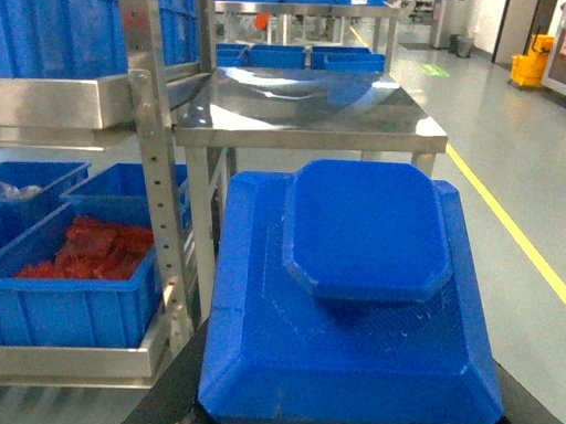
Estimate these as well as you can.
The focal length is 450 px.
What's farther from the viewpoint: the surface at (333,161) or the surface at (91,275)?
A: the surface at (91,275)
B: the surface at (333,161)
A: the surface at (91,275)
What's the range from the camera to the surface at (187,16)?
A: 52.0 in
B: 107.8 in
A: 52.0 in
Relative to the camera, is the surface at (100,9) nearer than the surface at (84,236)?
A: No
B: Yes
B: Yes
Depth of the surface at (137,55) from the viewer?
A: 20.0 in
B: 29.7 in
B: 29.7 in
